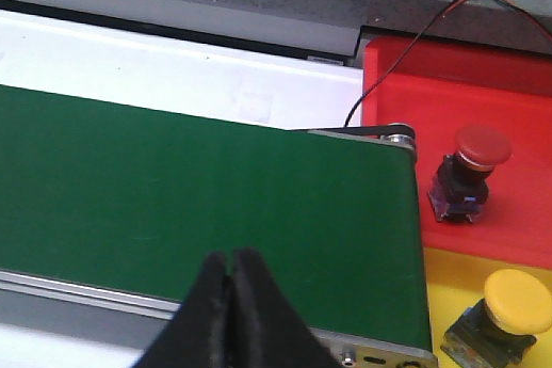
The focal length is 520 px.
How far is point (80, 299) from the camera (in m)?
0.30
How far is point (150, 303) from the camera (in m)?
0.29
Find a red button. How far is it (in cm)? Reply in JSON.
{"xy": [483, 145], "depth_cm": 37.3}
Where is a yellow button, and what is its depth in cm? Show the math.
Location: (521, 304)
Opposite edges: (520, 270), (520, 334)
Size in the image = 334 − 270 = 64 px
Real size ≈ 3.7 cm
Distance from the camera = focal length × real size ÷ size in the image = 520 × 3.7 ÷ 64 = 30.1 cm
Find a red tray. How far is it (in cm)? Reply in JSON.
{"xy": [448, 86], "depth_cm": 53.5}
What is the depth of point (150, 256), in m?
0.31
